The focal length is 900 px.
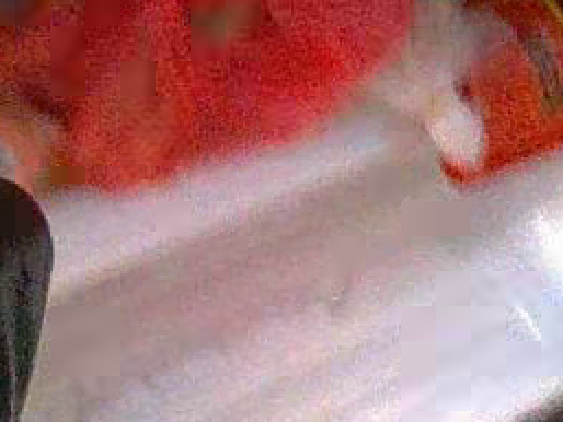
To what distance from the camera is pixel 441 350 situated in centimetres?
66.1

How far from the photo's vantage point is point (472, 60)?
319 millimetres

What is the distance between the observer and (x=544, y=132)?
13.35 inches

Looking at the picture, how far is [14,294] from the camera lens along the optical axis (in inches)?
3.51

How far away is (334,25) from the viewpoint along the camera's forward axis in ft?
0.835

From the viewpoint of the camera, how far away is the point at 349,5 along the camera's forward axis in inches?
9.97

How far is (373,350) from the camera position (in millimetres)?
650

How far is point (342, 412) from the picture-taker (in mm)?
627

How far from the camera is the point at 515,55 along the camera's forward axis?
1.071 ft
